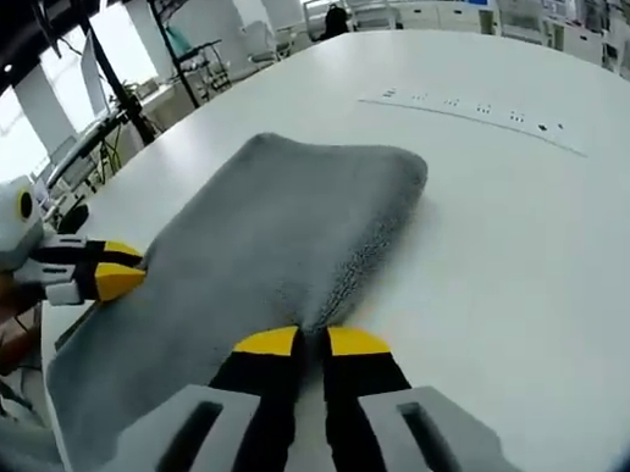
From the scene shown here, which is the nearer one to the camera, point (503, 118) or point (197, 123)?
point (503, 118)

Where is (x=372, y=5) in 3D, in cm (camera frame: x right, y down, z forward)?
(62.3, -227.1, 174.4)

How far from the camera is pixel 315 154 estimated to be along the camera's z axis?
19.2 cm

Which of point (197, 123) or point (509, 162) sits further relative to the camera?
point (197, 123)

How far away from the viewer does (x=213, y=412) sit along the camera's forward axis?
55mm

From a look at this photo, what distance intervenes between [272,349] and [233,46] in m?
5.185

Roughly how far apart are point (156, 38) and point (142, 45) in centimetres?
29.2

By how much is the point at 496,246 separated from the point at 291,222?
13.1 cm

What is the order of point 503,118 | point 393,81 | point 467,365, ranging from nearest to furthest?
point 467,365 < point 503,118 < point 393,81

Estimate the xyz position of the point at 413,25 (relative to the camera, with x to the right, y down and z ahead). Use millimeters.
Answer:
(984, -1979, 1706)

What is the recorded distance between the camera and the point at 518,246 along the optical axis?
123mm

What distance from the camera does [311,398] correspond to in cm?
11.1

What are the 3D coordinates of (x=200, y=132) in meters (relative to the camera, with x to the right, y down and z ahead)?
(-0.205, -0.184, 0.402)

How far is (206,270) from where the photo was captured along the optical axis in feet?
0.529

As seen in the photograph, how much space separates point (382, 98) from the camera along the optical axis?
28.6 cm

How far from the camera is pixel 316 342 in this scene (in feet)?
0.379

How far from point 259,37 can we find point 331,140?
3.325 meters

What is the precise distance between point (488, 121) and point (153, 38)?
5036mm

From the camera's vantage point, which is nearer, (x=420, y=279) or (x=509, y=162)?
(x=420, y=279)

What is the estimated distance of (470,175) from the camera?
17.0cm

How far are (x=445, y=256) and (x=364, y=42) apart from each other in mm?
695

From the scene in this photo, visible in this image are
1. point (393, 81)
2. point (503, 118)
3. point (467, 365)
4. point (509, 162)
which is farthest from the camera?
point (393, 81)

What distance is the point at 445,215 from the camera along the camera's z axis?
15.6cm
